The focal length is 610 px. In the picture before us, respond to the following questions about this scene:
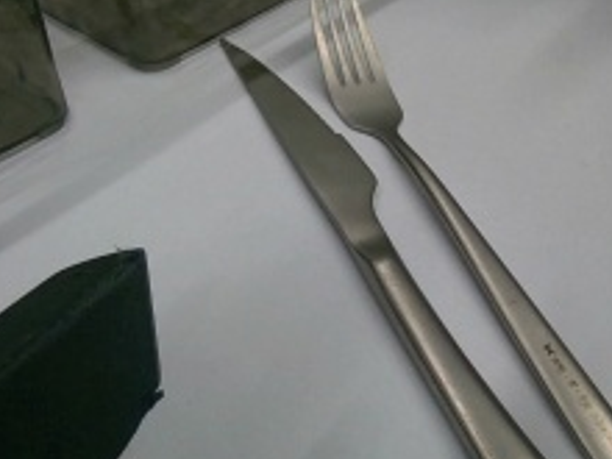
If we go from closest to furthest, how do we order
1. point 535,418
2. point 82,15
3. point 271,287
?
point 535,418 → point 271,287 → point 82,15

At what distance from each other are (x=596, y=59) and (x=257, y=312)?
197 mm

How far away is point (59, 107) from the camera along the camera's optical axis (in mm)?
205

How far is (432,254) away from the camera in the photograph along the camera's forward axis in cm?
17.8

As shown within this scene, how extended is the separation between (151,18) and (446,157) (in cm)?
11.2

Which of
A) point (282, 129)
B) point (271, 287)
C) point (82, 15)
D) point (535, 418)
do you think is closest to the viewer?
point (535, 418)

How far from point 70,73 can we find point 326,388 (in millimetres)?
152

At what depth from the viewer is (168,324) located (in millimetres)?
161

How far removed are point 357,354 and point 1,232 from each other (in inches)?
4.13

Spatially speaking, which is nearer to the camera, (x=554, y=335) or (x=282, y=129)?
(x=554, y=335)

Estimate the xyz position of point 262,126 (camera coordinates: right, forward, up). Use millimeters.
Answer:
(-14, 215, 36)

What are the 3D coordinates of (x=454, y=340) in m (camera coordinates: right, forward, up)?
(0.040, 0.159, -0.030)

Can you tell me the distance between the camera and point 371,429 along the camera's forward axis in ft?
0.468

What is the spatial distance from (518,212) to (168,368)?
0.116 metres

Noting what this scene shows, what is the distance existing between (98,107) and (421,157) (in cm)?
11.2

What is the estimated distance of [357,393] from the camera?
14.9 cm

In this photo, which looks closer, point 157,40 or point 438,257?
point 438,257

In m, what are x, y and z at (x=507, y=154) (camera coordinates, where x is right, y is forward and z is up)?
(0.073, 0.211, 0.027)

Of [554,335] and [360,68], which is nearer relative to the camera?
[554,335]

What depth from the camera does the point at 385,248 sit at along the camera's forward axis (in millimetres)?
175

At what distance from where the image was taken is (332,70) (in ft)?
0.754

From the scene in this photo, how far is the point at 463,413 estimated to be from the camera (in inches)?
5.58

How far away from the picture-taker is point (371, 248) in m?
0.175
